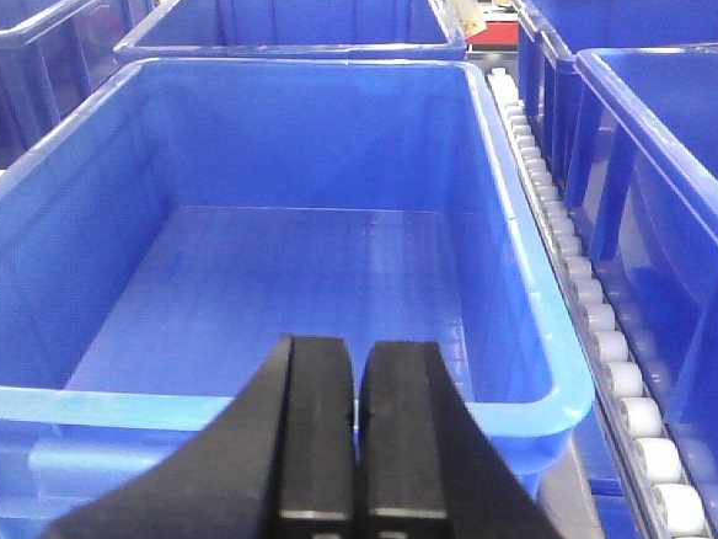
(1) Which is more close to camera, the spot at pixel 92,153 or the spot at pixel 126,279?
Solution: The spot at pixel 92,153.
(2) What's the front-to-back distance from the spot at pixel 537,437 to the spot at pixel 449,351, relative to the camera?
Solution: Approximately 258 mm.
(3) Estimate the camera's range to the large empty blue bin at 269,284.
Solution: Approximately 547 mm.
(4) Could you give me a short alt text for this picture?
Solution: A robot gripper's dark fingers reach over an empty blue bin, with a row of white rollers alongside.
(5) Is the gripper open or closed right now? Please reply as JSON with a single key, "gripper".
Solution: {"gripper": "closed"}
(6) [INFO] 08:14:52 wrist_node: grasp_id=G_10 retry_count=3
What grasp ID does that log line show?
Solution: The log line shows the grasp ID G_10.
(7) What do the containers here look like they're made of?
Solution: They appear to be made of smooth, hard plastic.
